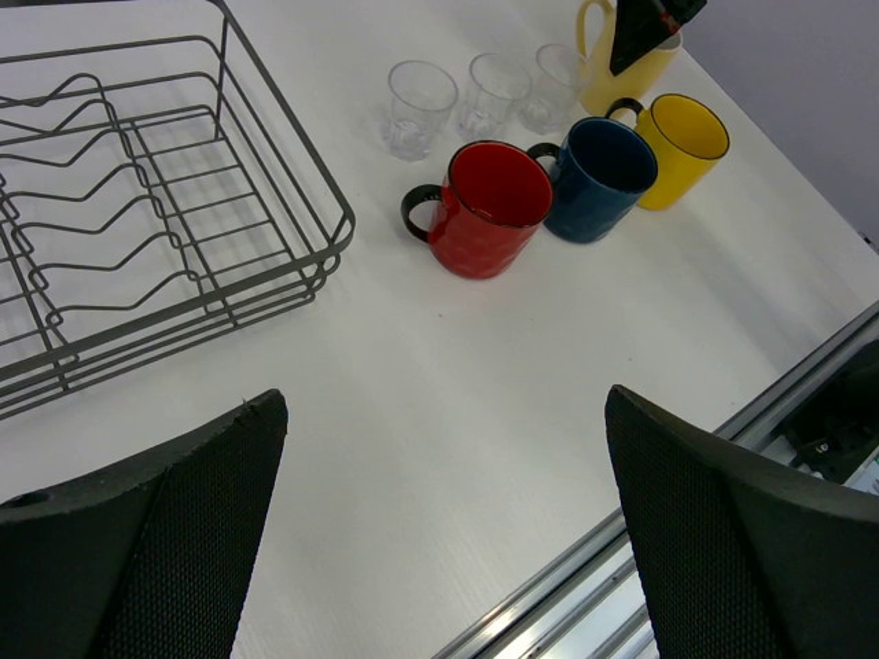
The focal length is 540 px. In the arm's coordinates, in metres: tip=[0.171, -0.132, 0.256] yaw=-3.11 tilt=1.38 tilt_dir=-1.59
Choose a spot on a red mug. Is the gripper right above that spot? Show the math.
Red mug: at (496, 192)
Where the gripper would land: (352, 530)
Error right in the picture: about 0.101 m
Error up in the picture: about 0.281 m
Picture right, in the arm's axes = (cos(yaw), sin(yaw)) = (cos(-3.11), sin(-3.11)) = (-1.000, -0.032)
Picture up, in the arm's axes = (-sin(yaw), cos(yaw)) = (0.032, -1.000)
Move = error right * picture right + error up * picture up = 0.101 * (-1.000, -0.032) + 0.281 * (0.032, -1.000) = (-0.092, -0.284) m
Target = tip + move = (0.171, -0.132) + (-0.092, -0.284) = (0.079, -0.416) m
Distance to move = sqrt((-0.092)^2 + (-0.284)^2) = 0.299 m
Lined up (within 0.02 m)? 0.299 >= 0.02, so no
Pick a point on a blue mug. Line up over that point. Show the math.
Blue mug: at (594, 151)
Where the gripper would land: (352, 530)
Error right in the picture: about 0.197 m
Error up in the picture: about 0.342 m
Picture right, in the arm's axes = (cos(yaw), sin(yaw)) = (cos(-3.11), sin(-3.11)) = (-1.000, -0.032)
Picture up, in the arm's axes = (-sin(yaw), cos(yaw)) = (0.032, -1.000)
Move = error right * picture right + error up * picture up = 0.197 * (-1.000, -0.032) + 0.342 * (0.032, -1.000) = (-0.186, -0.348) m
Target = tip + move = (0.171, -0.132) + (-0.186, -0.348) = (-0.015, -0.480) m
Distance to move = sqrt((-0.186)^2 + (-0.348)^2) = 0.395 m
Lined up before the move (within 0.02 m)? 0.395 >= 0.02, so no
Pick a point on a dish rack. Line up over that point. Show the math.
Dish rack: at (175, 213)
Where the gripper would land: (352, 530)
Error right in the picture: about -0.159 m
Error up in the picture: about 0.230 m
Picture right, in the arm's axes = (cos(yaw), sin(yaw)) = (cos(-3.11), sin(-3.11)) = (-1.000, -0.032)
Picture up, in the arm's axes = (-sin(yaw), cos(yaw)) = (0.032, -1.000)
Move = error right * picture right + error up * picture up = -0.159 * (-1.000, -0.032) + 0.230 * (0.032, -1.000) = (0.166, -0.225) m
Target = tip + move = (0.171, -0.132) + (0.166, -0.225) = (0.337, -0.357) m
Distance to move = sqrt(0.166^2 + (-0.225)^2) = 0.280 m
Lined up before the move (within 0.02 m)? 0.280 >= 0.02, so no
